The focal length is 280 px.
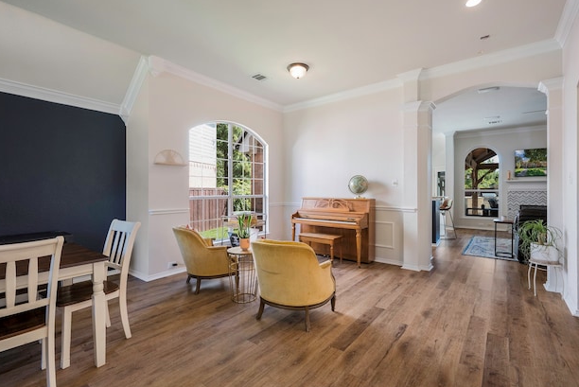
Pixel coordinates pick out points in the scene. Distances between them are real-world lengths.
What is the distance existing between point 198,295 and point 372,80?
4181 mm

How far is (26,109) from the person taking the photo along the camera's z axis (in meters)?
3.55

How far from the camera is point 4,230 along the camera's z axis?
3.37m

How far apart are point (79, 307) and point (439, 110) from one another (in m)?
6.85

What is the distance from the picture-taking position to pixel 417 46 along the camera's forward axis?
3.47 meters

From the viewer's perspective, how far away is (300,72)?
3.97 metres

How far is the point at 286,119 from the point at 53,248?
5056mm

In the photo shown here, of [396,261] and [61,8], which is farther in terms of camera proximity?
[396,261]

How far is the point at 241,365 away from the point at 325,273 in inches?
41.2

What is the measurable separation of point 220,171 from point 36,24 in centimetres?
294

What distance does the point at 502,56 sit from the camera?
143 inches

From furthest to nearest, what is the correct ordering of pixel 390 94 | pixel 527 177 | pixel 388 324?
pixel 527 177 → pixel 390 94 → pixel 388 324

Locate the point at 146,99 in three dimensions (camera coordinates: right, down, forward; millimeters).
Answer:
(-2031, -1331, 3916)

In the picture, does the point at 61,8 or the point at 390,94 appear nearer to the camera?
the point at 61,8

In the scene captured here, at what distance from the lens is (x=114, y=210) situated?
14.1ft

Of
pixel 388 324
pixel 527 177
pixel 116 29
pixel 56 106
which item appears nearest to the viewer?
pixel 388 324

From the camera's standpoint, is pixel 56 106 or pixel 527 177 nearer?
pixel 56 106

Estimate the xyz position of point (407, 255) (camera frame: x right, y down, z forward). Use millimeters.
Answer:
(1877, 992, 4378)

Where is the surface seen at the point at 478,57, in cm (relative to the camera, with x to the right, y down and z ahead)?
(260, -188, 375)

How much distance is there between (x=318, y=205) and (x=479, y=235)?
508 centimetres

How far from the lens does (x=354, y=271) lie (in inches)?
168

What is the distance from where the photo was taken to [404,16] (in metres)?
2.86

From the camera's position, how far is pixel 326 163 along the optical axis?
5.49 meters
